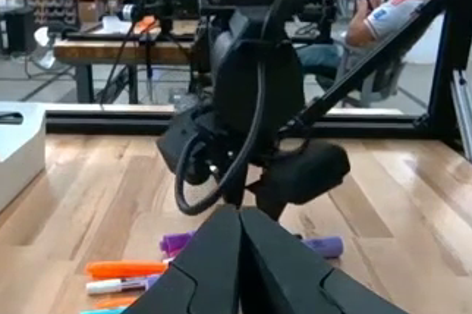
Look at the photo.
in-plane offset from the gripper axis to the white cap at (112, 285): 84 millimeters to the left and 184 millimeters down
end effector approach distance the white cap at (112, 285): 234 millimeters
